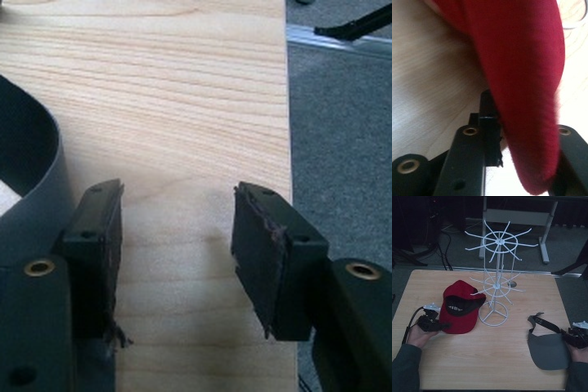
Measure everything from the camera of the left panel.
Pixel (382, 59) is at a depth of 116.9 cm.
Checking pixel (345, 172) against pixel (123, 283), the one with less depth is pixel (123, 283).
The depth of pixel (291, 265) is 7.3 cm.
Pixel (228, 196) is at a depth of 12.5 cm.
Pixel (382, 59) lies at a distance from pixel (228, 196) of about 125.2 cm.
The depth at pixel (0, 17) is 15.4 cm.
Pixel (345, 172) and pixel (291, 265) are 92.3 cm apart.
